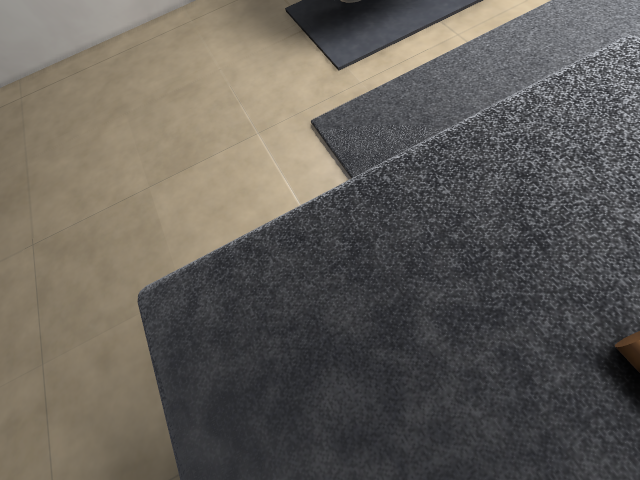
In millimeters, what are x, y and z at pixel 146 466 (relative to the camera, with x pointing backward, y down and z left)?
(-1052, 748, 573)

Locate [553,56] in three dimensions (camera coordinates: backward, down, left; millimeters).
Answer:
(-1519, -875, -1113)

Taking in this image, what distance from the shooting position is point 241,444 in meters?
0.351

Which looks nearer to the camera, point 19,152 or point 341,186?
point 341,186

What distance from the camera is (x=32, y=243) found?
1.521 metres

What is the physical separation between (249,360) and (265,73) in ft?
5.914

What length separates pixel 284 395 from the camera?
36.5 centimetres

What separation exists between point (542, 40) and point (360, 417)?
6.567 feet

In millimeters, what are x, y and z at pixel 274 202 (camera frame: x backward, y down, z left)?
(-1424, -168, 203)

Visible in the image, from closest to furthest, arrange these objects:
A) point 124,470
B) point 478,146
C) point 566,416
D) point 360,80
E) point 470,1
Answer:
point 566,416
point 478,146
point 124,470
point 360,80
point 470,1

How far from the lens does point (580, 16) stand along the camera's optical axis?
1606 mm

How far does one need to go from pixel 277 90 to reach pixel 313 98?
0.220 m

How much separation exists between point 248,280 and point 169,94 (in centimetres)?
184.6

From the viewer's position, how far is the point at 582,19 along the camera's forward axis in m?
1.595

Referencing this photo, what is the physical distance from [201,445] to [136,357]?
1050 millimetres

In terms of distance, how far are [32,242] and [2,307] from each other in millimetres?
312

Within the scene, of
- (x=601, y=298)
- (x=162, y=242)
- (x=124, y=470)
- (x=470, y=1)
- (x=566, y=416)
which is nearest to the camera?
(x=566, y=416)

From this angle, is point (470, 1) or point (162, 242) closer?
point (162, 242)

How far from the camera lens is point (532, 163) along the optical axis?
1.465 feet

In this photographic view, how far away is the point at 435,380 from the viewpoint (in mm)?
350

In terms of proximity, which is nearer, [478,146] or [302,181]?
[478,146]

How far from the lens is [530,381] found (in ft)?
1.107

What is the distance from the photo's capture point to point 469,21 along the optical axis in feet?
5.738
